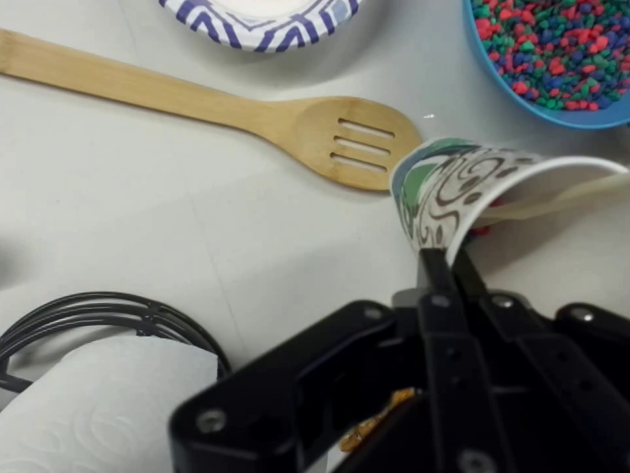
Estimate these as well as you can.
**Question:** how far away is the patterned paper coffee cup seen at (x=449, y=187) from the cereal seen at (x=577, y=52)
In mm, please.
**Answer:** 203

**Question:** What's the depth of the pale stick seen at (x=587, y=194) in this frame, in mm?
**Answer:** 166

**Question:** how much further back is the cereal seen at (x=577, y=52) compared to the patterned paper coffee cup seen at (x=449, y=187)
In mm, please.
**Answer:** 126

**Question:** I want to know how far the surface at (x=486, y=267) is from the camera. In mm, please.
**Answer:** 232

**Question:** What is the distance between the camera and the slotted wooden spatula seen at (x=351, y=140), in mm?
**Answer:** 328

